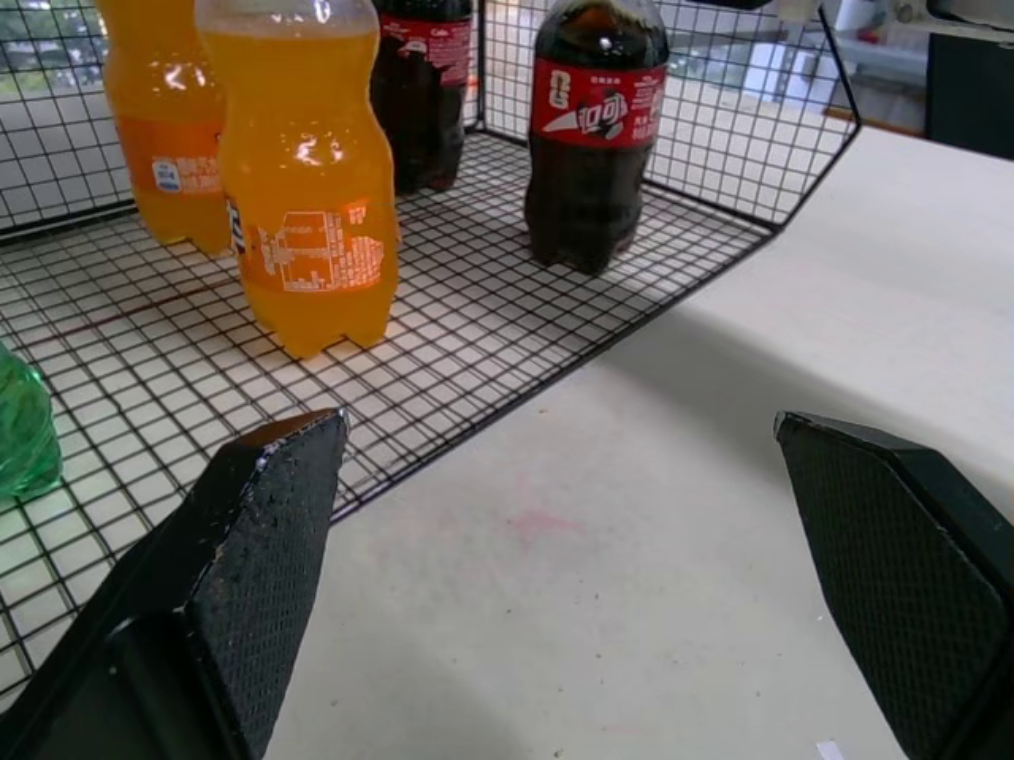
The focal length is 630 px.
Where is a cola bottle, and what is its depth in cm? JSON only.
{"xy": [599, 48], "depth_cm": 26.2}
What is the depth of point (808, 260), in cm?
35.2
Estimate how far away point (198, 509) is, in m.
0.067
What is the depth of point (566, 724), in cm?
14.9
